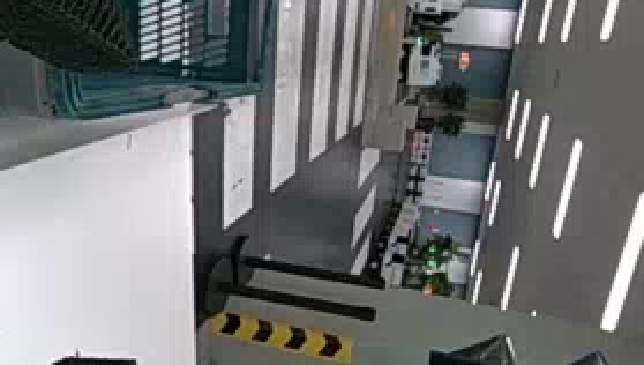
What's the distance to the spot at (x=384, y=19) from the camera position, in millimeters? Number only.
6778

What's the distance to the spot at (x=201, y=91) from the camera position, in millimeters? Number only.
417

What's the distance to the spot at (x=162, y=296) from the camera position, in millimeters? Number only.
694

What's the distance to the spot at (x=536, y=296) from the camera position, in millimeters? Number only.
6802

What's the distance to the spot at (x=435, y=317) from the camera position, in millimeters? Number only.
2948

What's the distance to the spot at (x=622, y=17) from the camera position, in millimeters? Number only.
5288

